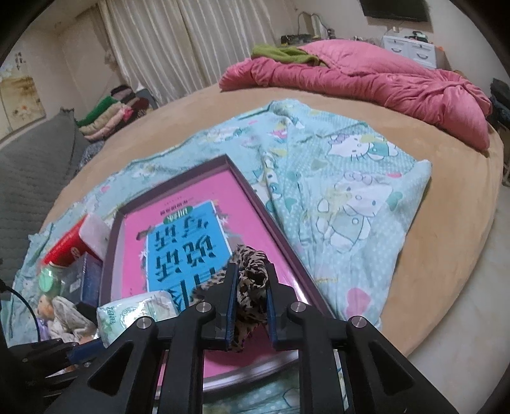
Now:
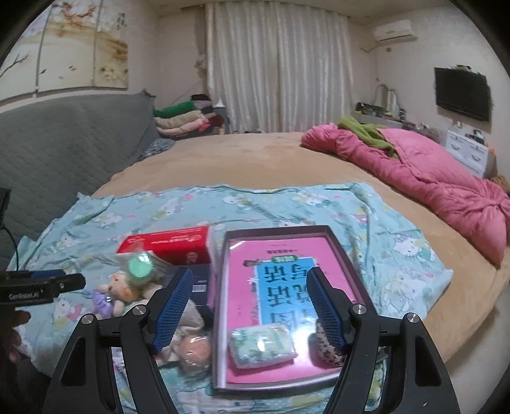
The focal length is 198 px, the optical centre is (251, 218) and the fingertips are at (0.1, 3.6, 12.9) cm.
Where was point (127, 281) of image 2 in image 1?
[47, 298]
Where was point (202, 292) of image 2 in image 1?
[78, 288]
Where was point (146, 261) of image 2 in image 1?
[47, 273]
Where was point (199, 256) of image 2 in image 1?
[79, 248]
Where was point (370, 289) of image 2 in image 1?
[292, 218]
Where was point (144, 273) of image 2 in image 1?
[48, 285]
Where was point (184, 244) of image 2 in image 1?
[68, 242]
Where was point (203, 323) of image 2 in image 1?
[88, 322]
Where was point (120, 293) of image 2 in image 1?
[45, 313]
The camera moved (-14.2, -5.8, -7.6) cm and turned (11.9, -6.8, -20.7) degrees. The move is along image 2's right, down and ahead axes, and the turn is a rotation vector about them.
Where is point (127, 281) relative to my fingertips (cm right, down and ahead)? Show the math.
Match in image 1: (47, 298)
Lens distortion: too large to triangulate
Depth ≈ 26.2 cm
Right of the camera ≈ -20.1 cm
Down from the camera ≈ 10.2 cm
From the fingertips = (right, down, depth) - fingertips = (-20.1, 10.2, 26.2) - (0.1, 3.6, 12.9) = (-20.2, 6.6, 13.3) cm
Between the fingers? no
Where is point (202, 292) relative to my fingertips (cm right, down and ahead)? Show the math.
Match in image 1: (78, 288)
Lens distortion: too large to triangulate
Depth ≈ 24.2 cm
Right of the camera ≈ -6.4 cm
Down from the camera ≈ 9.8 cm
From the fingertips = (right, down, depth) - fingertips = (-6.4, 9.8, 24.2) - (0.1, 3.6, 12.9) = (-6.5, 6.2, 11.3) cm
Between the fingers? no
